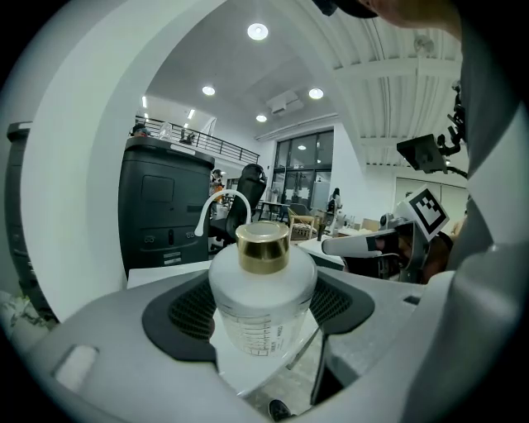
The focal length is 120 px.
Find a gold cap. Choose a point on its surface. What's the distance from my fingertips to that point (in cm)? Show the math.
Where the fingertips would meet: at (272, 266), depth ≈ 11.0 cm
Gold cap: at (263, 245), depth ≈ 5.4 cm
Forward = object depth - fingertip depth = 5.4 - 11.0 = -5.6 cm
Right of the fingertips ≈ -0.8 cm
Down from the fingertips ≈ -3.7 cm
Total distance = √(forward² + right² + down²) = √((-5.6)² + (-0.8)² + (-3.7)²) = 6.8 cm
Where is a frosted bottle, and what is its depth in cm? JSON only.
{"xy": [263, 307], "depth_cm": 5.2}
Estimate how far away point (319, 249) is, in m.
0.969
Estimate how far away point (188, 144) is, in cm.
431.6
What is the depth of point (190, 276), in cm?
6.2
